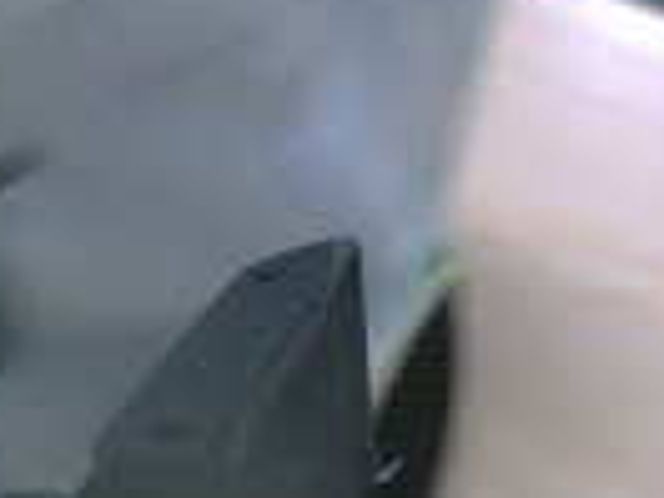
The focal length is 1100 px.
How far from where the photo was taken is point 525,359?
289mm

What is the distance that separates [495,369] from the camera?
28.9 centimetres

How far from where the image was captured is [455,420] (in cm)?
28.2

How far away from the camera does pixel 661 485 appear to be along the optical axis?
0.257m

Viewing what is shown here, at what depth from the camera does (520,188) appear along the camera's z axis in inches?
12.90

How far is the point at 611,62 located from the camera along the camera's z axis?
1.164 feet
